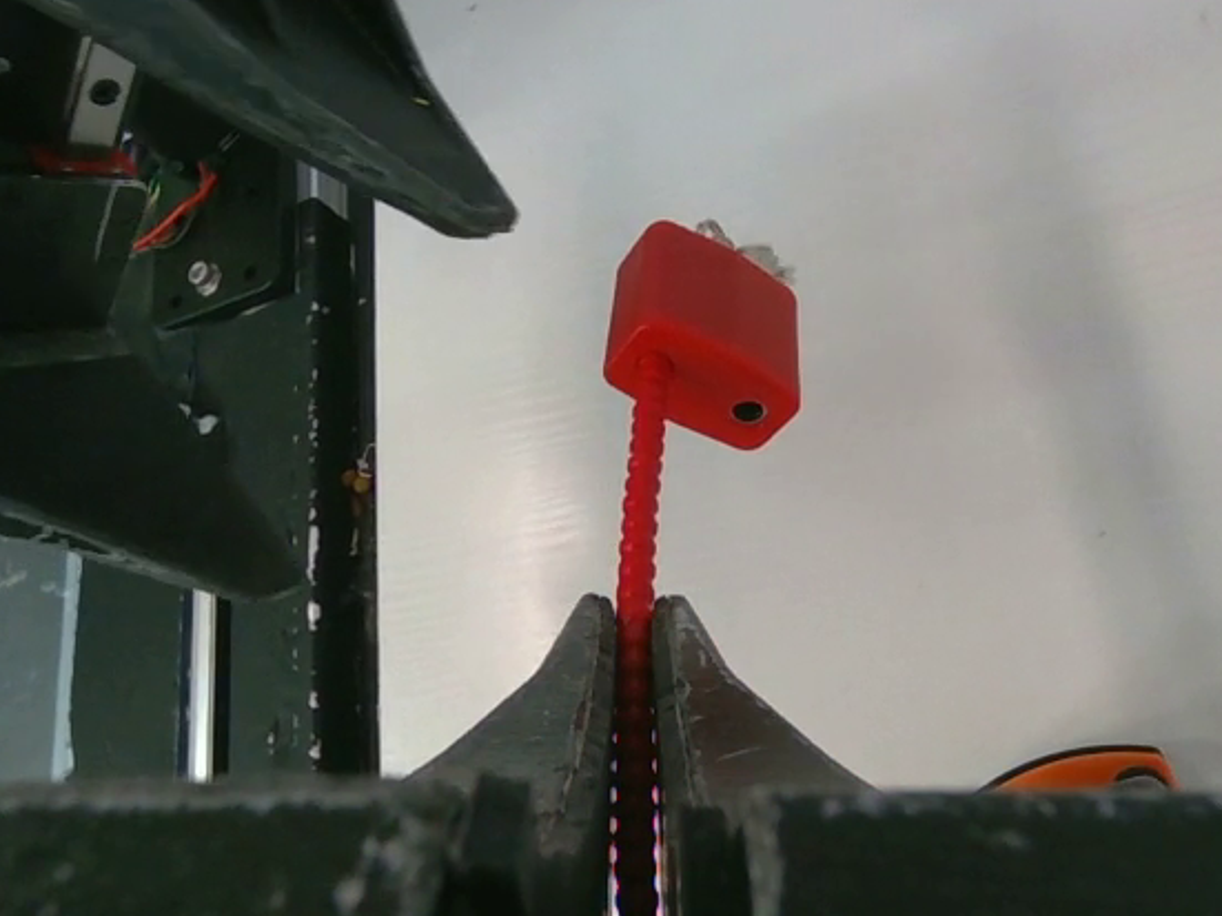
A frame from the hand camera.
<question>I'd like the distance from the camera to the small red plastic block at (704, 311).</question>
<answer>Around 16.1 cm.</answer>
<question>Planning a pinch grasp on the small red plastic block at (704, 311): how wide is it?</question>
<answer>Around 3.4 cm.</answer>
